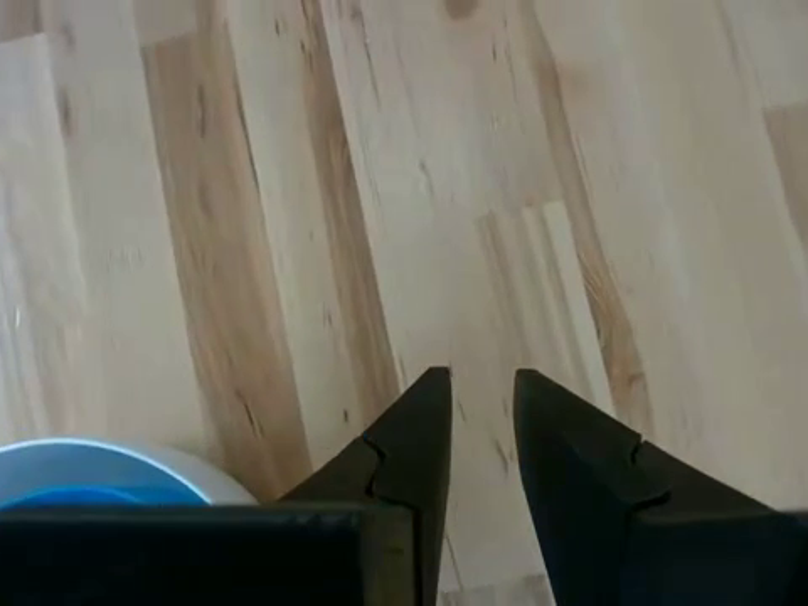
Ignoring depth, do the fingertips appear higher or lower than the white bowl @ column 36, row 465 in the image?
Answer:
The fingertips are higher in the image.
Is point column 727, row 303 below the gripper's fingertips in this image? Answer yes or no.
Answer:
No.
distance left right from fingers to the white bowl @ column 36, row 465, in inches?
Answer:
Best guess: 6 in to the left.
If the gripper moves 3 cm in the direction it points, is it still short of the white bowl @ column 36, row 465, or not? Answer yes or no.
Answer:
yes
